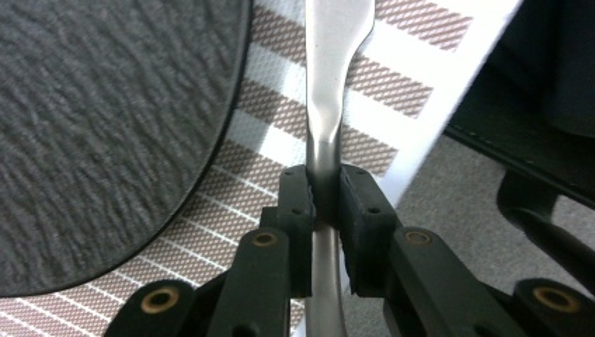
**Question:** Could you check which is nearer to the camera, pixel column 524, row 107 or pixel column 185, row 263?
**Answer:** Pixel column 185, row 263, it seems.

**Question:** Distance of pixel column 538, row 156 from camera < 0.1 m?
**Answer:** No.

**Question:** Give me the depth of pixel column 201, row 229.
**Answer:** Depth: 0.122 m.

